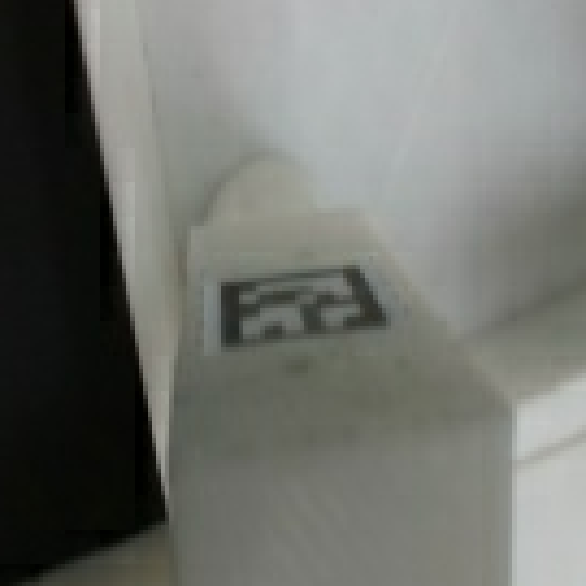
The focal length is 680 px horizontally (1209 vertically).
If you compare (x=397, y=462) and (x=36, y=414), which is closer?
(x=397, y=462)

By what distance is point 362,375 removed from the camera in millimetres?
68

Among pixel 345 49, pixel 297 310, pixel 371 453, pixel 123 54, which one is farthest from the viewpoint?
pixel 345 49

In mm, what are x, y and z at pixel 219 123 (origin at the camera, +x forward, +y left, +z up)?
(148, 16, 21)

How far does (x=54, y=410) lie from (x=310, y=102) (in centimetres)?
7.1

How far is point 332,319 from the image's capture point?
0.08 metres

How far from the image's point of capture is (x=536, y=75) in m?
0.15

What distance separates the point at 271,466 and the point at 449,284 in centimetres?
10.4

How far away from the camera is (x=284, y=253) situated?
99mm

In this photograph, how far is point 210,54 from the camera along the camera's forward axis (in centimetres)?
14.6

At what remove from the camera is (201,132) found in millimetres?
148

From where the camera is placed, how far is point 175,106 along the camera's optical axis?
0.15 m

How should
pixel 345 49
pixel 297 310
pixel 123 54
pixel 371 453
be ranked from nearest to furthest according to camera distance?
pixel 371 453 < pixel 297 310 < pixel 123 54 < pixel 345 49

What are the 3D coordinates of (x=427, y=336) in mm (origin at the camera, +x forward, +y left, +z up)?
(74, -15, -3)

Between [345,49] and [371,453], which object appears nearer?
[371,453]

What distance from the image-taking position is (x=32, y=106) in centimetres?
14.7

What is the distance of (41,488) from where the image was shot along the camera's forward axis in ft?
0.52

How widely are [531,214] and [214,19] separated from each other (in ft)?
0.24

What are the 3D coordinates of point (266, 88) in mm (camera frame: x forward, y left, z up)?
(148, 6, 25)

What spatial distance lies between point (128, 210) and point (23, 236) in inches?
1.61

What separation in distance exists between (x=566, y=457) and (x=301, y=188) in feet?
0.20

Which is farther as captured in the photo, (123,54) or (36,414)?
(36,414)

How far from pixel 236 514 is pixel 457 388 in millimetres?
22
